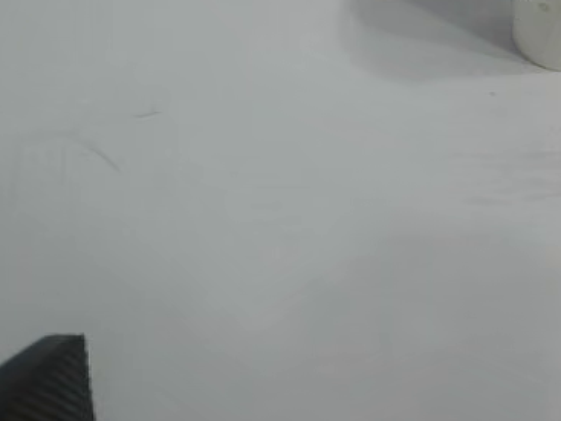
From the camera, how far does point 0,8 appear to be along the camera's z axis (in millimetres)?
505

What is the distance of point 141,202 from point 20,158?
0.076 meters

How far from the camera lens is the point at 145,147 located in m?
0.443

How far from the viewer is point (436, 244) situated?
394 mm

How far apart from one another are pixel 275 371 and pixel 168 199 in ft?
0.367

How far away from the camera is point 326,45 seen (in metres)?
0.466

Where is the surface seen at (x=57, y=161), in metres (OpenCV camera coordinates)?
(-0.120, -0.027, 0.445)

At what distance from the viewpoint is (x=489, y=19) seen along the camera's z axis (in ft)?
1.517

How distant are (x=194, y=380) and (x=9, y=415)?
0.281 metres

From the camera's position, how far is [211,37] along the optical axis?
477mm

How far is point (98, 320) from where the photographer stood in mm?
396

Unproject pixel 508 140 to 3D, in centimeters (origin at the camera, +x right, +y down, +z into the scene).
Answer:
(12.4, -3.8, 41.9)

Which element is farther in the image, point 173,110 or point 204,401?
point 173,110

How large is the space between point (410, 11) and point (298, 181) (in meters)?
0.135

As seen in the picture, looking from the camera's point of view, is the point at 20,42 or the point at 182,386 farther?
the point at 20,42

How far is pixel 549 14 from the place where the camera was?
397mm

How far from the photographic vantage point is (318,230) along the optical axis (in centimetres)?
40.6

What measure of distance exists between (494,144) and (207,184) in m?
0.156

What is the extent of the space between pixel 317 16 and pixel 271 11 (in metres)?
0.028

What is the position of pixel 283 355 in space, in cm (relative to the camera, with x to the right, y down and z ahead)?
(0.2, 6.9, 37.6)

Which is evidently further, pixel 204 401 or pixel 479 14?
pixel 479 14
